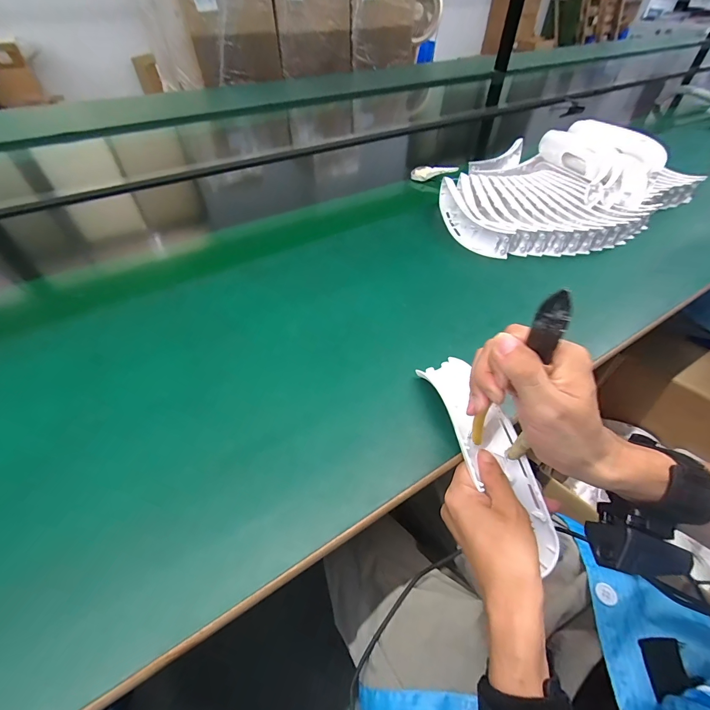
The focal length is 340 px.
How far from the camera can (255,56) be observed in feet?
4.812

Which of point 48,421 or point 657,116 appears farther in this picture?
point 657,116

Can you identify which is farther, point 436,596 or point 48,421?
point 436,596

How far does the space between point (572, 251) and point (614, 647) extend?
48.6cm

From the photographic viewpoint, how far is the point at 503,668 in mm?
214

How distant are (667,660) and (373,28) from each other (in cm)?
233.5

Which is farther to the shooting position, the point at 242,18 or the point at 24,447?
the point at 242,18

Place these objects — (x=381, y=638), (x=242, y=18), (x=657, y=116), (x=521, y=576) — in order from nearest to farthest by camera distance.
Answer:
(x=521, y=576)
(x=381, y=638)
(x=657, y=116)
(x=242, y=18)

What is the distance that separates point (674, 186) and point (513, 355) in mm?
659

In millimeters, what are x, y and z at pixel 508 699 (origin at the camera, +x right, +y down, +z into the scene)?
(93, 208, 205)

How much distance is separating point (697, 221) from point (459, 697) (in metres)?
0.810

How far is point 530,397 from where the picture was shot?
213mm

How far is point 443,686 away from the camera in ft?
1.091

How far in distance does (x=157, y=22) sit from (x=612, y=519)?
89.44 inches

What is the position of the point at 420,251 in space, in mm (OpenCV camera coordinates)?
(100, -159, 520)

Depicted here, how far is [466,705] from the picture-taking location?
0.314 m

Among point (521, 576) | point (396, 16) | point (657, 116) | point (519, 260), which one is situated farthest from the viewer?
point (396, 16)

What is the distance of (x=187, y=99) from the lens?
1.395 metres

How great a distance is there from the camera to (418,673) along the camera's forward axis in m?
0.349

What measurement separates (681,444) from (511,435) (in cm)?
77.4

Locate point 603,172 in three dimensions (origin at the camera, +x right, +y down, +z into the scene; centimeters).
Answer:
(42.1, -31.0, 57.8)

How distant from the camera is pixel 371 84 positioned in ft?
4.885

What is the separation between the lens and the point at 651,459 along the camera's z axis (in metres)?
0.234
